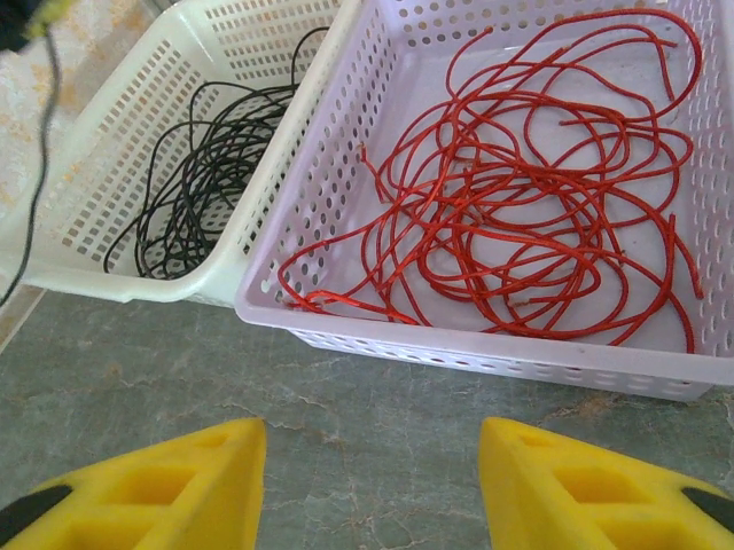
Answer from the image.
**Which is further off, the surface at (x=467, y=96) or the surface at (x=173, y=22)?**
the surface at (x=173, y=22)

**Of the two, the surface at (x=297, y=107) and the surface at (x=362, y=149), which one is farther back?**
the surface at (x=362, y=149)

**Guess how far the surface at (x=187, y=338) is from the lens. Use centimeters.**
37.8 centimeters

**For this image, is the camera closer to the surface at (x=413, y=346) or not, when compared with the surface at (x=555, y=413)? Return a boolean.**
true

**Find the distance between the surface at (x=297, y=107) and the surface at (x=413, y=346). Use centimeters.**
18.8 centimeters

